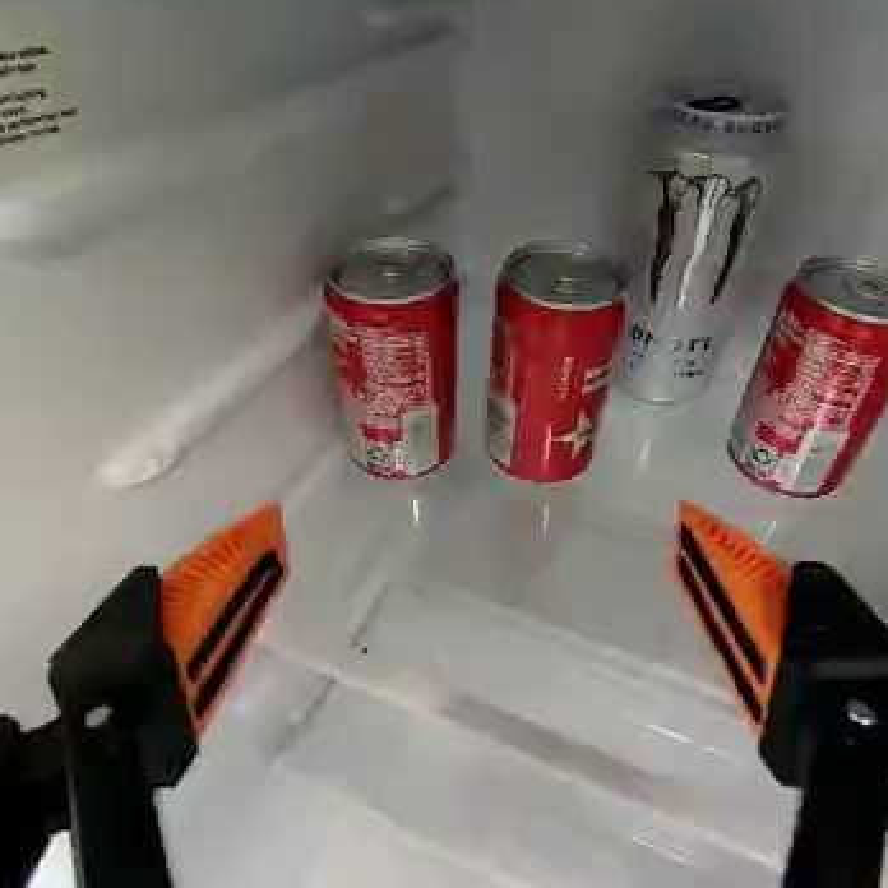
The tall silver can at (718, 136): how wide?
4.6 cm
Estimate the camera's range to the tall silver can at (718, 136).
26.1 cm
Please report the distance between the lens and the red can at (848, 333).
24.2 cm
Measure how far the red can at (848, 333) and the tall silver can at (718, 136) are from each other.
9.9 cm
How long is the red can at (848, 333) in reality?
11.0 cm
